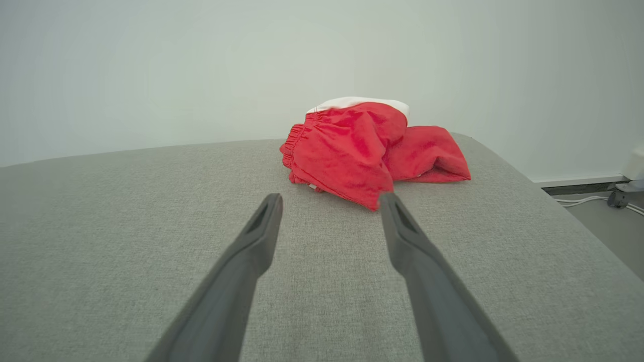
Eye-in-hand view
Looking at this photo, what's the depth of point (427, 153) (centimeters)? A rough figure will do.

31

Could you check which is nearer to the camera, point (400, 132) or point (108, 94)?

point (400, 132)

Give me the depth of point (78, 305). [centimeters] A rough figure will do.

21

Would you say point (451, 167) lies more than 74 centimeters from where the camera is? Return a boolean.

False

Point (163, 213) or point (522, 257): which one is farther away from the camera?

point (163, 213)

